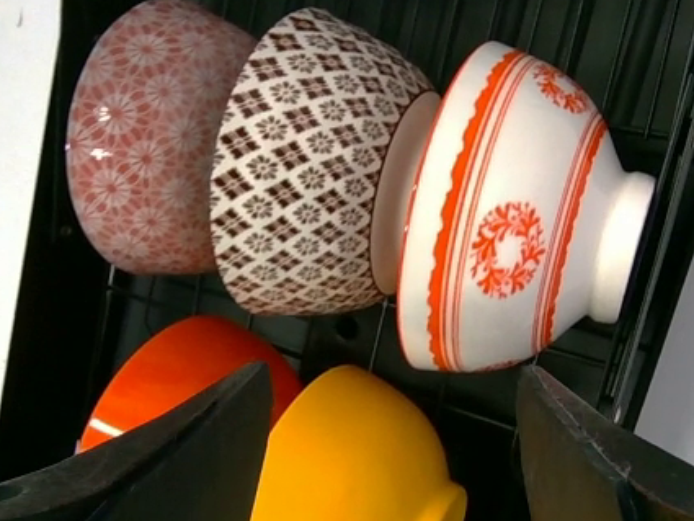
From where the picture was taken, point [147, 82] is about 0.235 m away.
Measured from the camera, the closer of point [649, 128] and point [258, 258] is point [258, 258].
Point [670, 369] appears at a camera distance of 0.275 m.
The estimated depth of point [422, 108] from the camera is 0.217 m.
The distance from point [670, 369] to point [147, 82] is 0.245 m.
Between point [258, 258] and point [649, 128], the distance is 0.168 m.
The z-distance from the camera to point [317, 505] is 0.207 m.
In camera coordinates, point [312, 275] has a depth of 0.212 m.
